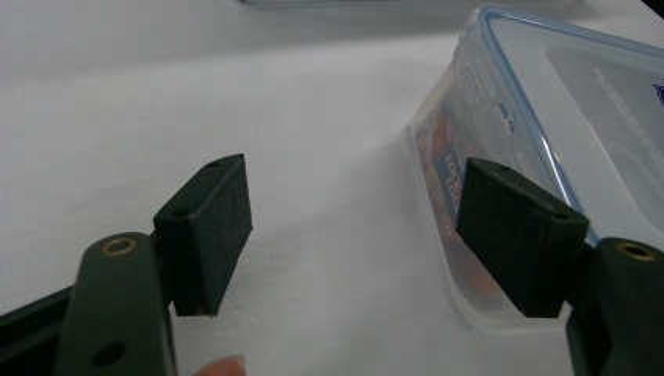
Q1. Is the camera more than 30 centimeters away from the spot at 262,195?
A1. no

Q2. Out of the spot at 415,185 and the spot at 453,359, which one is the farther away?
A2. The spot at 415,185, it's more distant.

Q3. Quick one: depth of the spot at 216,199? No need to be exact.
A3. Close to 8 centimeters.

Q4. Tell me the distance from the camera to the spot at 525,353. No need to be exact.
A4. 14 centimeters.

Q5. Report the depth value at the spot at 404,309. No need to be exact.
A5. Approximately 13 centimeters.

